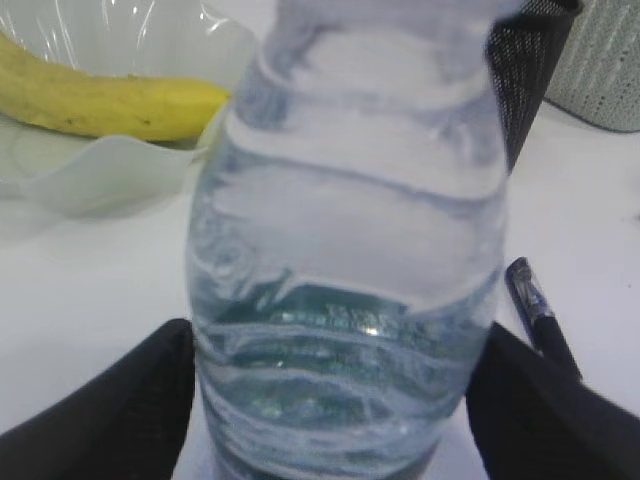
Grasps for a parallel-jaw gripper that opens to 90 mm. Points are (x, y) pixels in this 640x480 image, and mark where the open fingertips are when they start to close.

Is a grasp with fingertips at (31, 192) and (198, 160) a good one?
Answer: No

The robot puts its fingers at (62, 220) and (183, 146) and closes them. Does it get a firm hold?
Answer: No

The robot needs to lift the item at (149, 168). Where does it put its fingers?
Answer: [[116, 228], [123, 133]]

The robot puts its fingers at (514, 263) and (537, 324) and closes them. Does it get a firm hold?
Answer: No

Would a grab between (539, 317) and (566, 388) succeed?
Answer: No

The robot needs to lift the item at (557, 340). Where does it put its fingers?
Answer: [[492, 296], [563, 300]]

